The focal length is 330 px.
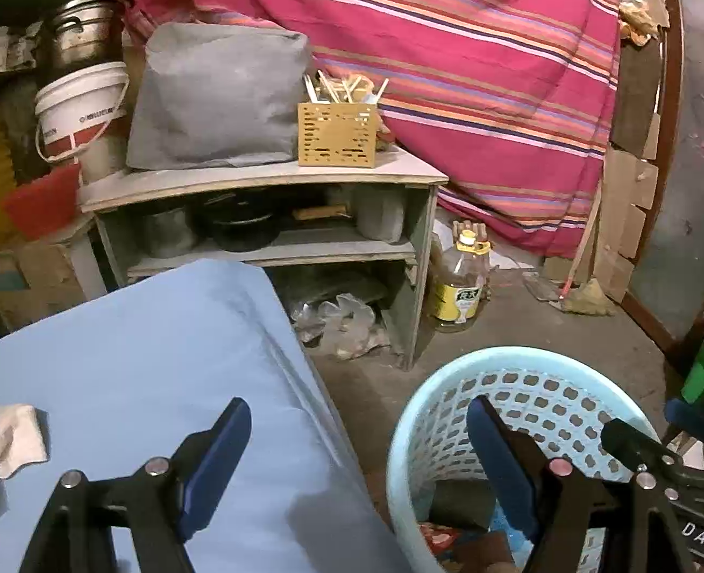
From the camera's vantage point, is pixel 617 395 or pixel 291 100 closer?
pixel 617 395

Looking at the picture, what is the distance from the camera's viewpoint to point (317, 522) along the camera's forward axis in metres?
0.163

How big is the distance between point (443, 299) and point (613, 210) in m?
0.982

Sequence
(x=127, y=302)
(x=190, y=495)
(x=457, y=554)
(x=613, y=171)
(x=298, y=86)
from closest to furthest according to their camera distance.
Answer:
(x=190, y=495)
(x=457, y=554)
(x=127, y=302)
(x=298, y=86)
(x=613, y=171)

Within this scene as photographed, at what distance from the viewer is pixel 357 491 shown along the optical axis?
7.34 inches

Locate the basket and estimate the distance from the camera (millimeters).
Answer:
(518, 365), 274 millimeters

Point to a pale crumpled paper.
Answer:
[15, 438]

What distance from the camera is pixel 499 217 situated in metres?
1.145

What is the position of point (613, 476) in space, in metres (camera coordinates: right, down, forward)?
(0.252, 0.176, 0.202)

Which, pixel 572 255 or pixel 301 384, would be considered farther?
pixel 572 255

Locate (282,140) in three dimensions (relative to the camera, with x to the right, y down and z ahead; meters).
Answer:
(-0.143, -0.304, 0.631)

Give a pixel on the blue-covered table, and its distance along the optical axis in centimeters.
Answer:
(141, 365), 26.3 centimeters

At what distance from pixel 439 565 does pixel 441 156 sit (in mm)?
1031

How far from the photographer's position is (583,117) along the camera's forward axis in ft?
3.025

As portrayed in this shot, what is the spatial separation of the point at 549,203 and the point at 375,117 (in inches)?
36.26

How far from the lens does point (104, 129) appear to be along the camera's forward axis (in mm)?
610

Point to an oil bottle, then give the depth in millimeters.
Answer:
(461, 284), 985 millimeters

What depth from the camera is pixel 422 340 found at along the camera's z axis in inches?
40.61

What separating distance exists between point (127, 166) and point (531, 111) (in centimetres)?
127.2

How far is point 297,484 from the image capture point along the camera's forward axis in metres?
0.185

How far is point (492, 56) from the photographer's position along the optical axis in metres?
0.793
